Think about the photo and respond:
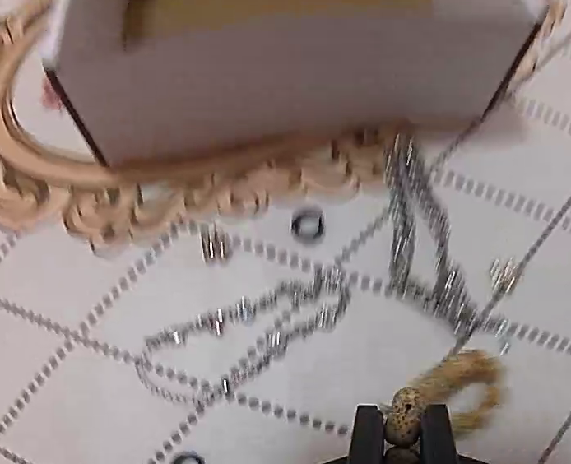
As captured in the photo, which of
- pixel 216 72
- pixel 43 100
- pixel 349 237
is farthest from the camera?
pixel 43 100

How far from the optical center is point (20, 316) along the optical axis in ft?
0.63

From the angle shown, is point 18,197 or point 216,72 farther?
point 18,197

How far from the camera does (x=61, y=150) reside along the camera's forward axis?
8.70 inches

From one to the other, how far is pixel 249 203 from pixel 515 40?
0.405ft

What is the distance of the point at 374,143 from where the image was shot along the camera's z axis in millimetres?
217

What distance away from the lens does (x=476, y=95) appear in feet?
0.67

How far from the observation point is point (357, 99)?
0.653 ft

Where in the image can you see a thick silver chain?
[419,231]

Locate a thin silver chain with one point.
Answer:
(246, 330)

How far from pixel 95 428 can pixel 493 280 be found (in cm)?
17.0

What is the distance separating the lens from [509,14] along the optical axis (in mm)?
175

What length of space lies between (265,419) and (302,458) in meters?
0.02

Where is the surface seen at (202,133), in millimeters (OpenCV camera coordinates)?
(-35, -41, 206)

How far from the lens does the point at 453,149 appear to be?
0.22m

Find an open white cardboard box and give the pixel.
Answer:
(279, 17)

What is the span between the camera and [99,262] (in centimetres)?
20.0

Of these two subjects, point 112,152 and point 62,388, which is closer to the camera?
point 62,388

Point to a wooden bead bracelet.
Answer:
[404,418]

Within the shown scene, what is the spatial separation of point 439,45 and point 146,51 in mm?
102

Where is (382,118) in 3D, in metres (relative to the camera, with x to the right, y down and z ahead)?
(0.041, -0.050, 0.214)
